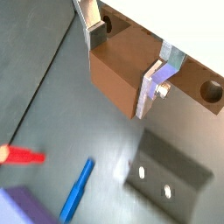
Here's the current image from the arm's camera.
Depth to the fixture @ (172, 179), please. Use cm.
25.1 centimetres.
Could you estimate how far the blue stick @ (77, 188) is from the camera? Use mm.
265 millimetres.
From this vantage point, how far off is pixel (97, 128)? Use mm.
305 millimetres.
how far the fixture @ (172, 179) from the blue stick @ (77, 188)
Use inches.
7.0 inches.
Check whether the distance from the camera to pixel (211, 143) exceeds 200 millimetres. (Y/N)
Y.
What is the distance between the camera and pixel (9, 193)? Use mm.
262 millimetres.
